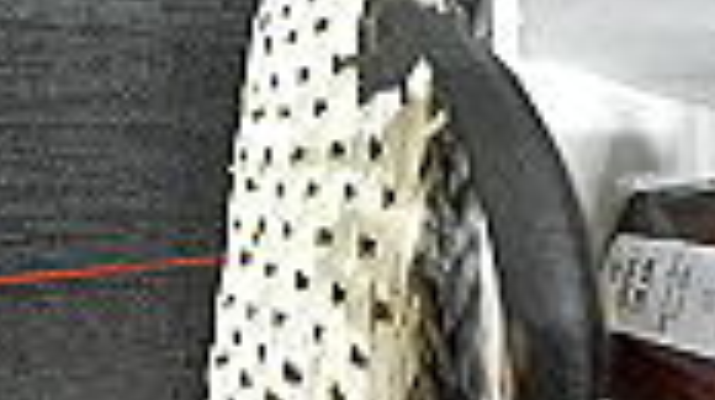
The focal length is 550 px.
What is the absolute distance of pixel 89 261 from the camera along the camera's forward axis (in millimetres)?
341

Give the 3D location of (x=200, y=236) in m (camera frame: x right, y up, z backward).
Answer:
(-0.102, -0.024, -0.365)

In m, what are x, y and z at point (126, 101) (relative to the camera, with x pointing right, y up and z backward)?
(-0.140, 0.060, -0.338)

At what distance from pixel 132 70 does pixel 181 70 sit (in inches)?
1.12

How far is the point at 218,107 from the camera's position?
36.1 centimetres

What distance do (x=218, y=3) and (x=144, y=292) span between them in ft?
0.621

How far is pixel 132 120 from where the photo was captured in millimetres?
341

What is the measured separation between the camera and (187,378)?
1.221ft

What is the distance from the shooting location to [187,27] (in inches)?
13.65

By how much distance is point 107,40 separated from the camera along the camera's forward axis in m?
0.331

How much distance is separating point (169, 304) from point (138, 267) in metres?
0.031

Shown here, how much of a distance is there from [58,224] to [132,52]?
111mm

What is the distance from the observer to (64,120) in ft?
1.071

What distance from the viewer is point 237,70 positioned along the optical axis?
36.1cm

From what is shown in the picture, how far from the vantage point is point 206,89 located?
1.168ft

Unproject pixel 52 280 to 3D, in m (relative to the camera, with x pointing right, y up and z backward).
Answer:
(-0.179, -0.047, -0.333)

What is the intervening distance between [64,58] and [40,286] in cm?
13.4

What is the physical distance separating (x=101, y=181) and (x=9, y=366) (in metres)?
0.117
